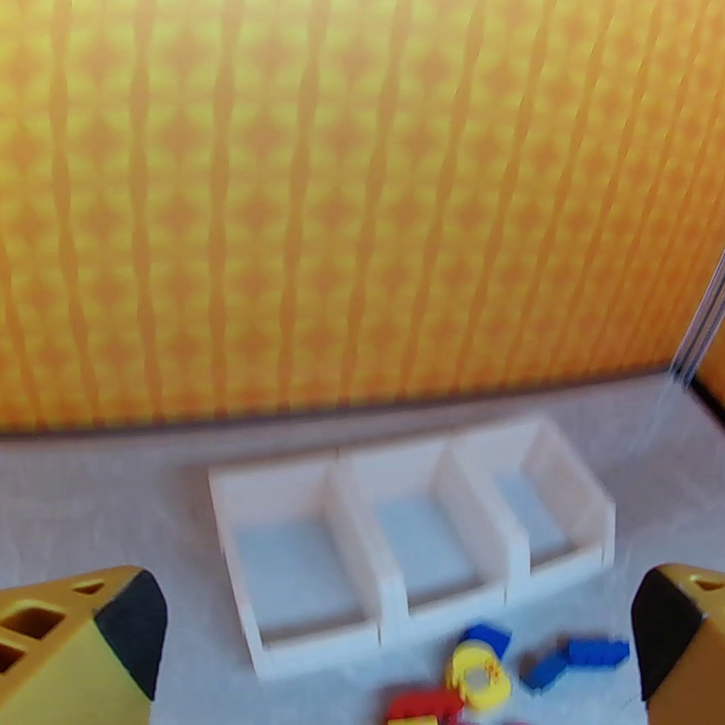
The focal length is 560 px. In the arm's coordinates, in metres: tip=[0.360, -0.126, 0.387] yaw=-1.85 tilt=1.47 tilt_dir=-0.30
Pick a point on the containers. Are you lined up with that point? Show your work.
Containers: at (354, 499)
Spot straight below the gripper: below the picture
Gap right in the picture ≈ 0.041 m
Gap up in the picture ≈ 0.255 m
Picture right, in the arm's axes = (cos(yaw), sin(yaw)) = (cos(-1.85), sin(-1.85)) = (-0.276, -0.961)
Picture up, in the arm's axes = (-sin(yaw), cos(yaw)) = (0.961, -0.276)
Move = gap right × picture right + gap up × picture up = 0.041 × (-0.276, -0.961) + 0.255 × (0.961, -0.276) = (0.234, -0.110) m
Goal = tip + move = (0.360, -0.126) + (0.234, -0.110) = (0.594, -0.236) m
Length of the move = √(0.234² + (-0.110)²) = 0.259 m
Lined up (within 0.02 m)? 0.259 ≥ 0.02, so no
